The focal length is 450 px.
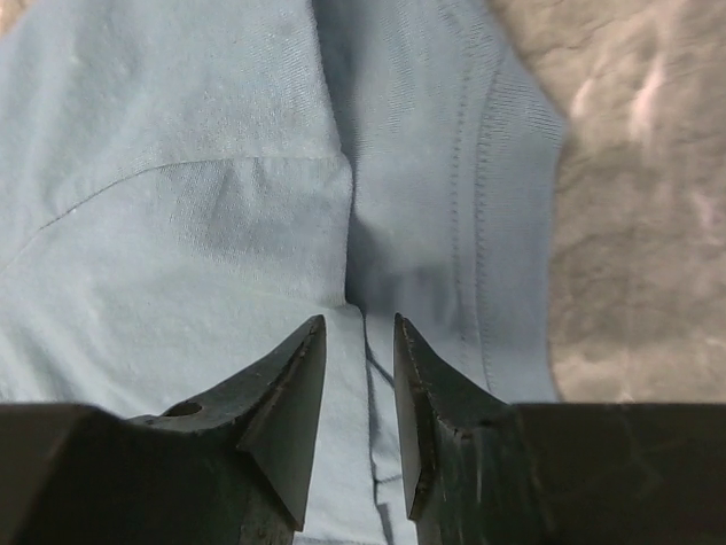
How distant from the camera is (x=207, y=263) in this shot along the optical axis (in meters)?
0.158

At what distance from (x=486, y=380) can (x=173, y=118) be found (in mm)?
140

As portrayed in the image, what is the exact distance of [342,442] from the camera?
0.607 ft

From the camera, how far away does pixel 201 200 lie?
0.151 metres

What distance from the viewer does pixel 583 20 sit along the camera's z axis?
0.111 meters

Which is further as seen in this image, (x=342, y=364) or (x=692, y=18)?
(x=342, y=364)

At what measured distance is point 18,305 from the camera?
0.664 ft

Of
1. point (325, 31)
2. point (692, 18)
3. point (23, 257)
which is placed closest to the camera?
point (692, 18)

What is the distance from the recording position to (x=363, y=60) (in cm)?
13.0

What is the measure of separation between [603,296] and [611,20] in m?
0.076

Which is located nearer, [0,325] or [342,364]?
[342,364]

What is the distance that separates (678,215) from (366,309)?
0.100 m

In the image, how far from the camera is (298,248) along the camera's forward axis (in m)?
0.153

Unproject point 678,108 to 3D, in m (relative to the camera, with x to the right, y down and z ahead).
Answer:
(0.081, -0.042, 0.113)

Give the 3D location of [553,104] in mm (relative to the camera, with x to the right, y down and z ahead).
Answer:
(52, -46, 121)

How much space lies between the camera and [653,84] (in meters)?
0.112

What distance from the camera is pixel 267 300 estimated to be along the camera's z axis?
16.4cm

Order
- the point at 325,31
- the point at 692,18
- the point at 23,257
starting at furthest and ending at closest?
the point at 23,257 > the point at 325,31 > the point at 692,18

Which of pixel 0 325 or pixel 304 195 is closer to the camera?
pixel 304 195

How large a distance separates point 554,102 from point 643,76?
0.072 ft

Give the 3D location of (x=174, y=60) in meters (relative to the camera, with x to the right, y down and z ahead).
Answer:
(-0.061, -0.069, 0.146)

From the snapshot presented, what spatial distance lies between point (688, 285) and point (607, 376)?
0.126 ft
